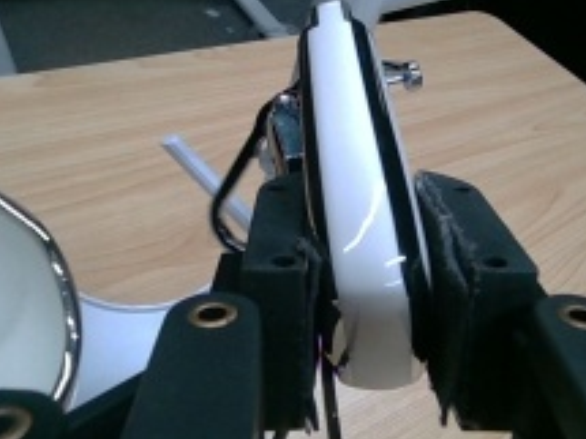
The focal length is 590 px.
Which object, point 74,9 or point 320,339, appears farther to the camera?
point 74,9

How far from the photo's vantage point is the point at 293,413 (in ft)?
0.27

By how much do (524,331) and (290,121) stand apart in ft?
0.26

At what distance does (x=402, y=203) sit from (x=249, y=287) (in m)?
0.03

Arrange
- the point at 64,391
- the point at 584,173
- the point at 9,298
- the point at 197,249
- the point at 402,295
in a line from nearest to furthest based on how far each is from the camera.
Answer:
the point at 402,295, the point at 64,391, the point at 9,298, the point at 197,249, the point at 584,173

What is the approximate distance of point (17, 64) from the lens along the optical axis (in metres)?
1.45

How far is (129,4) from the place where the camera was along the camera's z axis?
1749mm

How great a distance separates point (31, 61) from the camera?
147.1 centimetres

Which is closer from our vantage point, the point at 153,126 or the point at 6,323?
the point at 6,323

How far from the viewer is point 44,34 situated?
1557 mm

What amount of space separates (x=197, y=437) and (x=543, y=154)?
463 mm

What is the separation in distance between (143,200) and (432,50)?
0.33 m

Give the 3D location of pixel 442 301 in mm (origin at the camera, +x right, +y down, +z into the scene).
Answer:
(21, 11, 83)

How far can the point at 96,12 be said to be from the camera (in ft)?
5.52

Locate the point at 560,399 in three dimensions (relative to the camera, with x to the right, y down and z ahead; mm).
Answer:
(29, 19, 63)

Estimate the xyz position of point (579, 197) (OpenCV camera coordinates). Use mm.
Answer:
(213, -16, 435)

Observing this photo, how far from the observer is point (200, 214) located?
0.35 metres

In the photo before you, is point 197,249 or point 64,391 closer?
point 64,391

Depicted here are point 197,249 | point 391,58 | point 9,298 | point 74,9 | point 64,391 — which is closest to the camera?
point 64,391

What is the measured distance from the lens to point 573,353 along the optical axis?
65 millimetres

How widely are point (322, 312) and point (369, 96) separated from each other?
4.2 centimetres

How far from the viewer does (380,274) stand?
8.4cm

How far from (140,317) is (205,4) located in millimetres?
1732
